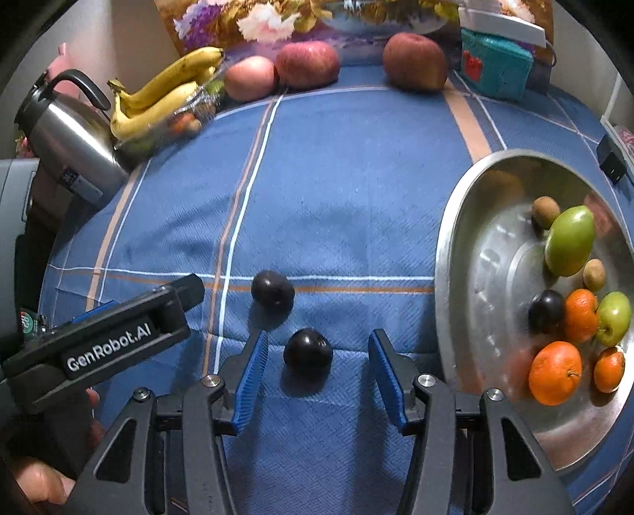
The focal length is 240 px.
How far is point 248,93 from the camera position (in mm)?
239

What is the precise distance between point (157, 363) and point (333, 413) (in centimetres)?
14.7

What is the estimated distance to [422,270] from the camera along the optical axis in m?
0.141

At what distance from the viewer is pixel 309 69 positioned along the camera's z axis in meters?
0.207

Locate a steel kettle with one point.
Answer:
(67, 147)

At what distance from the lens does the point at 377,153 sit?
178 mm

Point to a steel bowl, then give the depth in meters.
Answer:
(476, 246), 0.135 meters

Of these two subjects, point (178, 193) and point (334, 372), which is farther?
point (178, 193)

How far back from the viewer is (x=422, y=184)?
6.34 inches

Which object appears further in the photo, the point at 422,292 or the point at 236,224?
the point at 236,224

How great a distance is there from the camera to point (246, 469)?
12.0 cm

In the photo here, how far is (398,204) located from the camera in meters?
0.160

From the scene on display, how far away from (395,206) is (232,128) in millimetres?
214

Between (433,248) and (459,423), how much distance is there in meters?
0.110

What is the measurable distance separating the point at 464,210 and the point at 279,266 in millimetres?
125

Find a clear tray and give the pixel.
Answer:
(159, 135)

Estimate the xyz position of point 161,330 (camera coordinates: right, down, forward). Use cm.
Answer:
(-7.0, 2.6, 9.2)

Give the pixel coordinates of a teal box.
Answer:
[495, 67]

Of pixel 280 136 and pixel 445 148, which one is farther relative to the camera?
pixel 280 136

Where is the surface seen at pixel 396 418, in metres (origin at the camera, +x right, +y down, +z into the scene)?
(0.027, 0.049, 0.068)

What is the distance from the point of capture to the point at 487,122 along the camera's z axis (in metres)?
0.167
